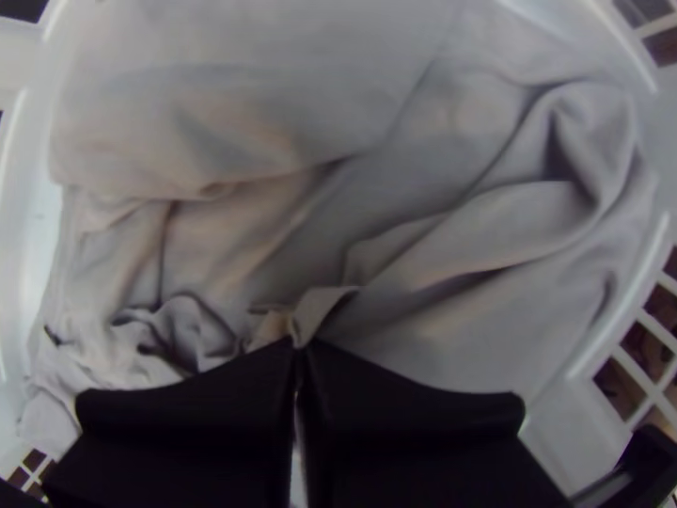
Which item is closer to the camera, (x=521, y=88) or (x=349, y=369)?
(x=349, y=369)

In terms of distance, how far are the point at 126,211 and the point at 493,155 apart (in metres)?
0.14

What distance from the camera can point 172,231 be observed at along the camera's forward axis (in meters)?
0.12

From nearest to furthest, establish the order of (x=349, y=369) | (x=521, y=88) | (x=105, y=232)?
(x=349, y=369)
(x=521, y=88)
(x=105, y=232)

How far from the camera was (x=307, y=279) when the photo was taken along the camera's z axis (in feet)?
0.40

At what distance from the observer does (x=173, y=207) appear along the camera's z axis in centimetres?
11.6

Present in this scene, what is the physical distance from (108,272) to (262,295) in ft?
0.24

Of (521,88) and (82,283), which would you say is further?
(82,283)

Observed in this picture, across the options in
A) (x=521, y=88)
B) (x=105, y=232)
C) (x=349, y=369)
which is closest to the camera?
(x=349, y=369)

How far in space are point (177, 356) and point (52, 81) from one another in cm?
15.9

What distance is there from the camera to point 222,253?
12.0cm

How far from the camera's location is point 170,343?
0.426 ft

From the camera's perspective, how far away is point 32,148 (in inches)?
4.34

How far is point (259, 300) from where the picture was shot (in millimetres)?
125

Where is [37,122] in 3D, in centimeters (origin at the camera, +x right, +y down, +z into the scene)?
(-15.7, -7.3, 10.6)

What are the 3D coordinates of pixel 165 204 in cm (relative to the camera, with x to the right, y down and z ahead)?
(-6.7, -2.0, 11.3)

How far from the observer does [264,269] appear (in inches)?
4.77

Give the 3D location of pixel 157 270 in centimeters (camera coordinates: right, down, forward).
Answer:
(-7.8, 0.7, 12.5)

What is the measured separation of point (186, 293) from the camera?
0.417 feet

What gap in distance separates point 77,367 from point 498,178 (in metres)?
0.23

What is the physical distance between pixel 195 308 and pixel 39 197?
0.392 ft

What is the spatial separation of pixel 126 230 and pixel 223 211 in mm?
46

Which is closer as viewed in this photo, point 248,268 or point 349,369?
point 349,369
